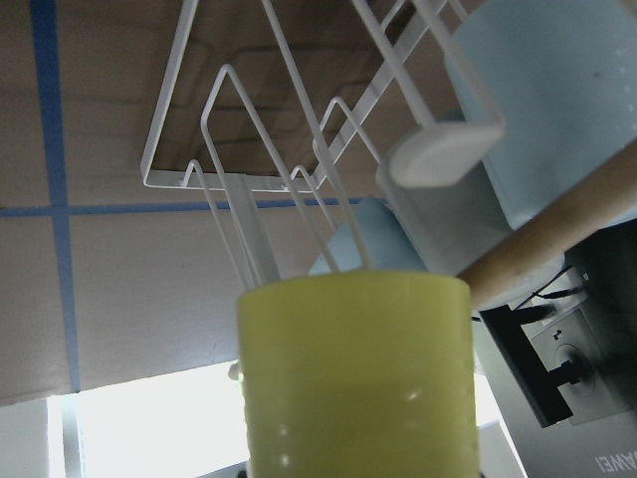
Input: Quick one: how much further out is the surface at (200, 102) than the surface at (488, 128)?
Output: 166 millimetres.
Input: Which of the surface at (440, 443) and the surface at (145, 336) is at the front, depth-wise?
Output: The surface at (440, 443).
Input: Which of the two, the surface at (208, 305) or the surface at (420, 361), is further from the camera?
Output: The surface at (208, 305).
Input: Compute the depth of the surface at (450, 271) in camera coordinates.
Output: 215 millimetres.
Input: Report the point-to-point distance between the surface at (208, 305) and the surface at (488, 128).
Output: 449 millimetres.
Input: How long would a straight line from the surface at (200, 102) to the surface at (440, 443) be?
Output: 228 millimetres.
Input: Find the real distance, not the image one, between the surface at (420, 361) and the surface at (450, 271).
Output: 118 millimetres.
